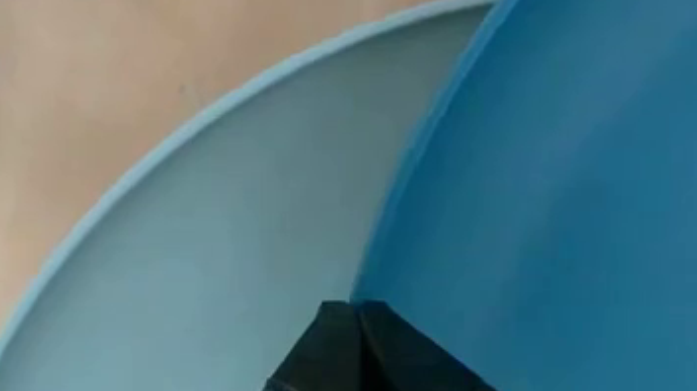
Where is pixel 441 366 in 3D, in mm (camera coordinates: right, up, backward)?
(12, -22, -81)

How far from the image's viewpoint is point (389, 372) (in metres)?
0.079

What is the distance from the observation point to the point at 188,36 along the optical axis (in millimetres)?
159

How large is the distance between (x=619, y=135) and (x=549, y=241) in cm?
2.2

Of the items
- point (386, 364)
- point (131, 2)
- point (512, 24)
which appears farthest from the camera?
point (131, 2)

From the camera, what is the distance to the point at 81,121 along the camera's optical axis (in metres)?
0.157

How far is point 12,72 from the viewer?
6.15 inches

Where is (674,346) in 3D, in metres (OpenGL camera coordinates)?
(0.060, -0.028, -0.122)

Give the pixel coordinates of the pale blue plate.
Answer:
(194, 318)

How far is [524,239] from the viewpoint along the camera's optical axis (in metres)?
0.114

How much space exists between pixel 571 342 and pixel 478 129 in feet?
0.141

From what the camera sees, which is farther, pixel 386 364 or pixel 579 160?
pixel 579 160

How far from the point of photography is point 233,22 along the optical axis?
160mm

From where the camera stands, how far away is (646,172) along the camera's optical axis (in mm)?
117

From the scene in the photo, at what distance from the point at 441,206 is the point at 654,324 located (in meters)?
0.047

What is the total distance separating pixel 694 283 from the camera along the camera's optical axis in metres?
0.121

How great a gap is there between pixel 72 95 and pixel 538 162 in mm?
113

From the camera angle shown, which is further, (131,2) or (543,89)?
(131,2)
